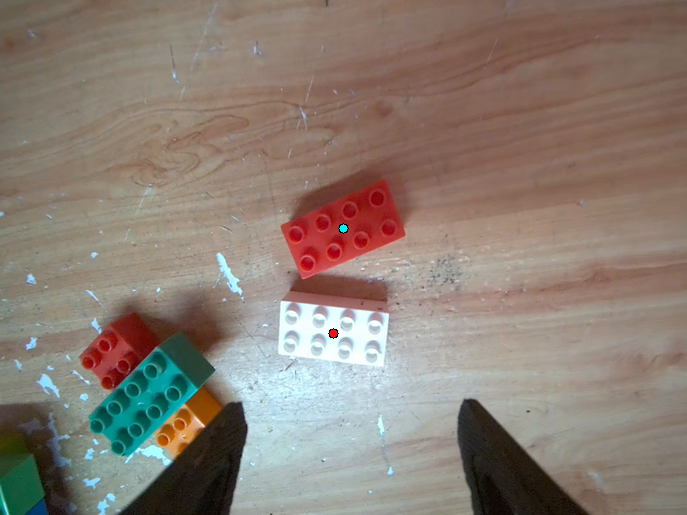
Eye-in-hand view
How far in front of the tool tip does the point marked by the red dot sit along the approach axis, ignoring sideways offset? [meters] approx. 0.07 m
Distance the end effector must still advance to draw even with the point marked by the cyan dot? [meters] approx. 0.09 m
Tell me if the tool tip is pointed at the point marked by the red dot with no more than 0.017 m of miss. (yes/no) no
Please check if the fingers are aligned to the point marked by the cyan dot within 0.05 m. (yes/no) yes
